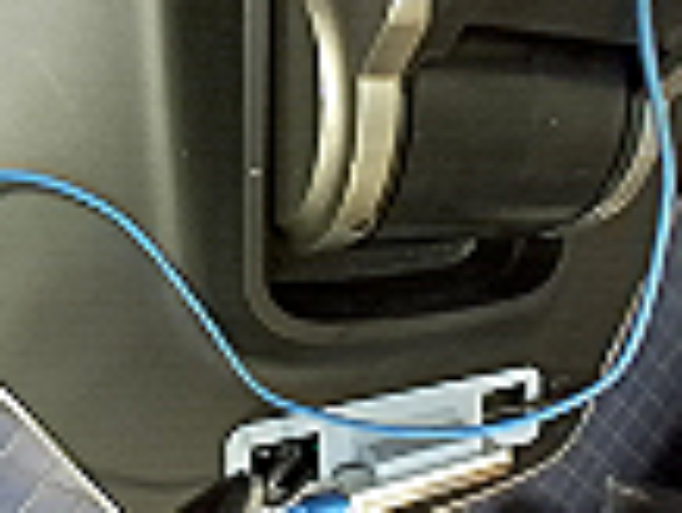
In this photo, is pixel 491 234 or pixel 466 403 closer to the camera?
pixel 491 234

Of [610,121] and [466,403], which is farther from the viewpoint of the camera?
[466,403]

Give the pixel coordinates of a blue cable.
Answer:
[9,178]

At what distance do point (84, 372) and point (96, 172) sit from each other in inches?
3.44

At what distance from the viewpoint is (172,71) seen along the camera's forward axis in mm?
247

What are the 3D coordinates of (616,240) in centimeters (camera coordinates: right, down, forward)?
(18.9, -1.0, 39.2)

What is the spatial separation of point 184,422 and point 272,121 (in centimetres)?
14.7

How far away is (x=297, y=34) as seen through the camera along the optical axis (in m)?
0.22

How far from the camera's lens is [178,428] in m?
0.26

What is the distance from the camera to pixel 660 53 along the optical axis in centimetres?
25.0

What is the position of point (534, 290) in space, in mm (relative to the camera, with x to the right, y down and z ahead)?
(113, 20, 330)

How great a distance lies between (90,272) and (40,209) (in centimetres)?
3.2

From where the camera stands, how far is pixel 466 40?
0.21 m

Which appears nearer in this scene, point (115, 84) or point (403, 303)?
point (115, 84)

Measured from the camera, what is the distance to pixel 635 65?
0.837 ft

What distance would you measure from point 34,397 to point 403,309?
7.17 inches

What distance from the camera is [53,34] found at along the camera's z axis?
0.751 ft

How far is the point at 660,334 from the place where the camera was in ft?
3.31
